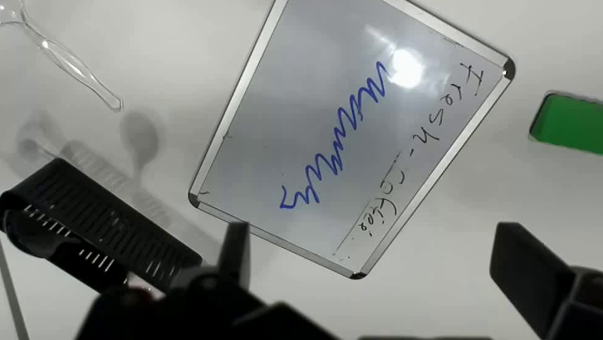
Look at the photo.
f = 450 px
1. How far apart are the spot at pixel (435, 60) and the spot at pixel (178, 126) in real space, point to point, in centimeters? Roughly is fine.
33
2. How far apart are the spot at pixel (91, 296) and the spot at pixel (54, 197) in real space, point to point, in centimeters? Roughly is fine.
25
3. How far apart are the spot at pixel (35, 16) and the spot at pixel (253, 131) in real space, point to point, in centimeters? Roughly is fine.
30
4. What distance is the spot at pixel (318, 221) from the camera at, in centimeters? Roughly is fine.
63
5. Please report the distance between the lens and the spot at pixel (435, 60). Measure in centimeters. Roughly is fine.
54
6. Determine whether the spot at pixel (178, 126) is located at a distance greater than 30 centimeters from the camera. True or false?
true
